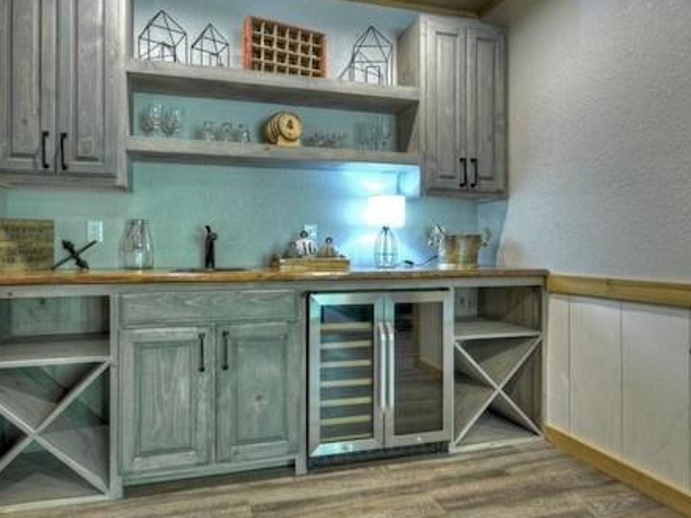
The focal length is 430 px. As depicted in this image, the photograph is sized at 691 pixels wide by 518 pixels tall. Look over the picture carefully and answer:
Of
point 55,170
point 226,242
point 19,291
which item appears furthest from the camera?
point 226,242

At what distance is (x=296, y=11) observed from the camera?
2.57m

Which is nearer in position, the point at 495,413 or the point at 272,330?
the point at 272,330

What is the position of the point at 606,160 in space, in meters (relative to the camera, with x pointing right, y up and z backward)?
(1.22, 0.47, -2.14)

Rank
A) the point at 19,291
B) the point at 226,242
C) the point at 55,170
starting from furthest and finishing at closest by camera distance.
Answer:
the point at 226,242 > the point at 55,170 > the point at 19,291

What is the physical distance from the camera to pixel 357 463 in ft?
6.90

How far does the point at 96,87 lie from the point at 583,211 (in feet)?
8.13

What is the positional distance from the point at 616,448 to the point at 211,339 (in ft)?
6.31

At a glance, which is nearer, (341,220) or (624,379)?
(624,379)

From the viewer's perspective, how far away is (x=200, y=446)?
1.82 meters

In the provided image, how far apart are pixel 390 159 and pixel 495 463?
1655mm

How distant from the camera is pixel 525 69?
2.60 meters

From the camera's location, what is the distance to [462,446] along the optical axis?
230 centimetres

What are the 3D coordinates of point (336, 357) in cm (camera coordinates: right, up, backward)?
(-5, -47, -206)

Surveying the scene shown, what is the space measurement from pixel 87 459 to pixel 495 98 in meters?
2.89

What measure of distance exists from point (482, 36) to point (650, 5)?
89 centimetres

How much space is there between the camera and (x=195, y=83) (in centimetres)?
217

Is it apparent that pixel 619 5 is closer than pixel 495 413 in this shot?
Yes

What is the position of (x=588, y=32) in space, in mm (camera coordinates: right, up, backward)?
(1191, 1131, -2223)

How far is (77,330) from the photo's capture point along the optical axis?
2.15 metres

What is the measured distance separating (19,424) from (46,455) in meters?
0.53

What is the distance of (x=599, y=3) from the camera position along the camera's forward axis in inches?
85.2

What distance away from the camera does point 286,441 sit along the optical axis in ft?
6.40
